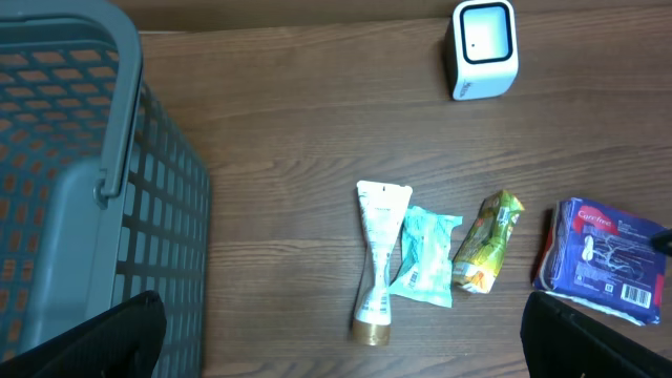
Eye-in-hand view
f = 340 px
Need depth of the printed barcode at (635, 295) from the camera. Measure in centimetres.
40.3 centimetres
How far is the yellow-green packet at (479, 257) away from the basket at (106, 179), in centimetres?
39.5 centimetres
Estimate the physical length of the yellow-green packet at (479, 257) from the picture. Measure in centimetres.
13.6 centimetres
